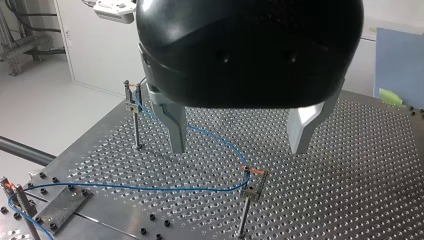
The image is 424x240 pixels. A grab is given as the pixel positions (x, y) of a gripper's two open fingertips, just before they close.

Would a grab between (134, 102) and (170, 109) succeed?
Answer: No

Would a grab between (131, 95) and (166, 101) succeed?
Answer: No

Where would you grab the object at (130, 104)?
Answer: [[120, 94], [145, 96]]

